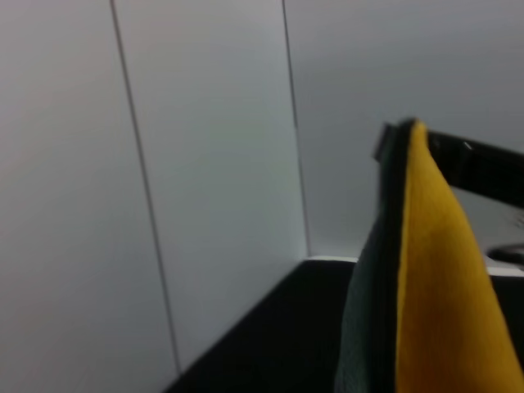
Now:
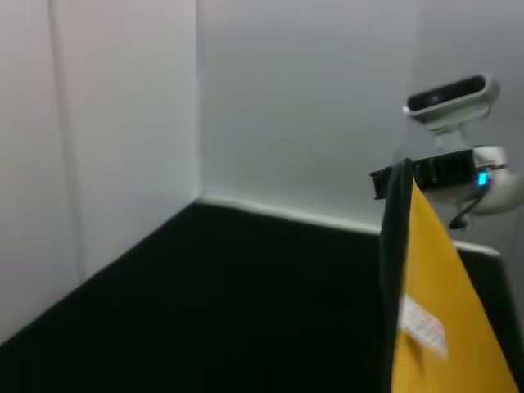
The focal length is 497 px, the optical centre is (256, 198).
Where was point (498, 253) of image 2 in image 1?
out of view
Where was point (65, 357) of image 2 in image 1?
out of view
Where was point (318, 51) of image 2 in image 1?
[439, 56]
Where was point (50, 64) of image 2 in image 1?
[130, 117]
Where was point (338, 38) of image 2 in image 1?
[462, 36]
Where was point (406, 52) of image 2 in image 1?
out of view
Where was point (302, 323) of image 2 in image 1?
out of view
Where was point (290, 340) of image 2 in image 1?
out of view
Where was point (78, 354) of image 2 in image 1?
out of view
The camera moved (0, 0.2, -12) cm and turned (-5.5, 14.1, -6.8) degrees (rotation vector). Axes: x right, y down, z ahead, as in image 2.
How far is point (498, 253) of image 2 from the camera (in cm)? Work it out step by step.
Match in image 1: out of view, so can't triangulate
Depth ≈ 93.7 cm
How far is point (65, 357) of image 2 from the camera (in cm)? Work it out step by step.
Match in image 1: out of view, so can't triangulate
Depth ≈ 59.0 cm
